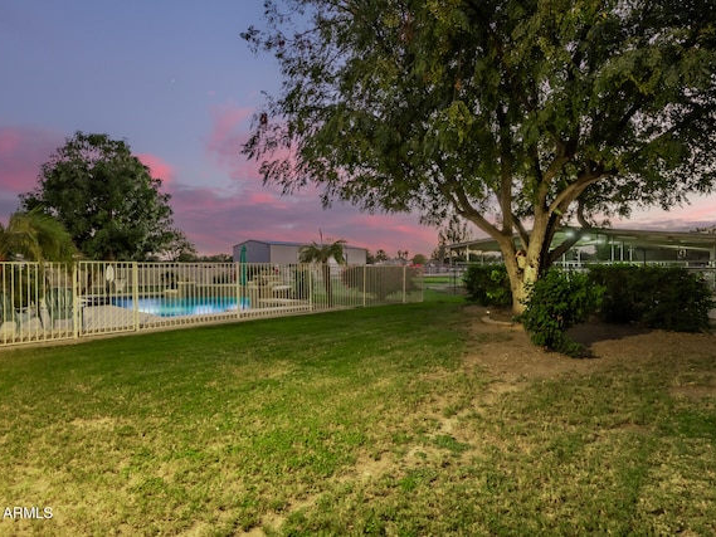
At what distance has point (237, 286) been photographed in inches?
535

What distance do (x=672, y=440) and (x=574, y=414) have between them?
91cm

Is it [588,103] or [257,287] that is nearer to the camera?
[588,103]

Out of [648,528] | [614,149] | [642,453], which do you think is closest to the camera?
[648,528]

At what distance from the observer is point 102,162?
2094 cm

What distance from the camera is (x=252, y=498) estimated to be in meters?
2.97

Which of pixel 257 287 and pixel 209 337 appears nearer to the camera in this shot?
pixel 209 337

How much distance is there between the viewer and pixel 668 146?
7510 mm

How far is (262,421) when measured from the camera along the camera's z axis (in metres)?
4.49

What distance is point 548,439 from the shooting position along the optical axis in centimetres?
395

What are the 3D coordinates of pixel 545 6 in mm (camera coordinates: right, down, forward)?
(2990, -4168, 6759)

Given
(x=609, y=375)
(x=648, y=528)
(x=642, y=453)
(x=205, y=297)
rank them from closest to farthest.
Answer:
(x=648, y=528), (x=642, y=453), (x=609, y=375), (x=205, y=297)

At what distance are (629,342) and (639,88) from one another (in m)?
4.80

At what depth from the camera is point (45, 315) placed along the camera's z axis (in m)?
10.3

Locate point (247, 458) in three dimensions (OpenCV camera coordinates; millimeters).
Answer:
(-924, 1591, 3601)

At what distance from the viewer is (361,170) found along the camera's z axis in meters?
11.3

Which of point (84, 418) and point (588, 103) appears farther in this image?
point (588, 103)

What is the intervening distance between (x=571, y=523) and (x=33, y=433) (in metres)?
4.80

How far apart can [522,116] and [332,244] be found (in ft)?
35.9

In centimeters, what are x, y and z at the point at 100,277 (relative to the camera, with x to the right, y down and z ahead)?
(-656, 23, 1103)

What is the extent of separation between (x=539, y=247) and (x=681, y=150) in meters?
3.52

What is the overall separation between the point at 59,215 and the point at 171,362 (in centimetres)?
1723

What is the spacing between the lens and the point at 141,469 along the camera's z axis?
3.44m
